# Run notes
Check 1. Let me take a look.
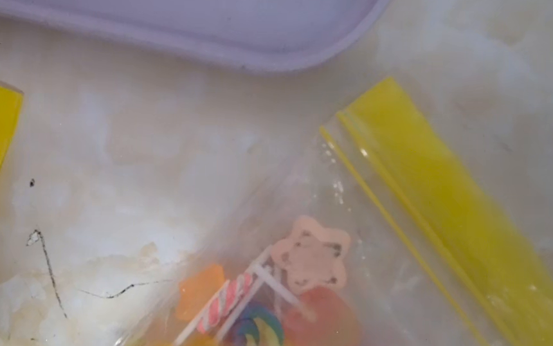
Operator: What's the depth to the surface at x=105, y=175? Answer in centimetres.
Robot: 15.9 centimeters
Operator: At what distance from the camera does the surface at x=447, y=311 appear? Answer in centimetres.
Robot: 15.5 centimeters
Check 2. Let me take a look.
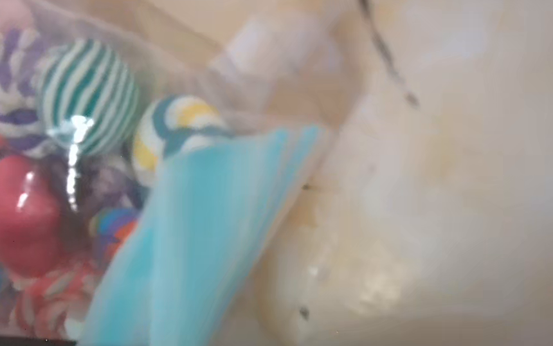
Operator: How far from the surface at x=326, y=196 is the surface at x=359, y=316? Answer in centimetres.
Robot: 1.9 centimeters
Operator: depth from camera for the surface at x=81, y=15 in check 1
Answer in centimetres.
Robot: 16.2 centimeters
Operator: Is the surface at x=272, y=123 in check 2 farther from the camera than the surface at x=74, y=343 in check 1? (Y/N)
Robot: N
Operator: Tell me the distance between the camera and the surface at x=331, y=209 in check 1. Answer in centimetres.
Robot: 15.7 centimeters
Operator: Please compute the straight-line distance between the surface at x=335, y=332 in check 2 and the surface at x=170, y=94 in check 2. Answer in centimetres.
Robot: 5.0 centimeters
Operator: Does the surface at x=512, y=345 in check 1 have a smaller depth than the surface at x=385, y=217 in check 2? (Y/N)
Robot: N
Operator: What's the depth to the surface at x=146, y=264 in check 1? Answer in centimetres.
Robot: 15.6 centimeters
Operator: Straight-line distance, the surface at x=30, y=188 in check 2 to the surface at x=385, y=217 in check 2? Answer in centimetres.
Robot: 7.3 centimeters
